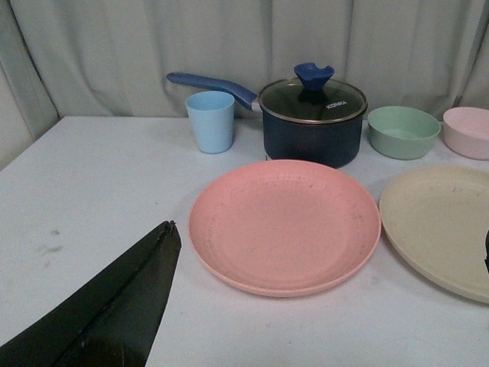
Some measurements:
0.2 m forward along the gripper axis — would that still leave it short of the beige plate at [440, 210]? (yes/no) Yes
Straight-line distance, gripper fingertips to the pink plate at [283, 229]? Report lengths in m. Around 0.373 m
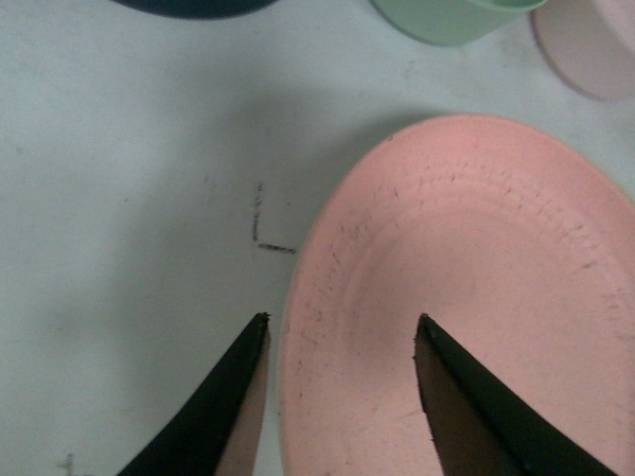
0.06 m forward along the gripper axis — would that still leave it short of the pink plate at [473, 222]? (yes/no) Yes
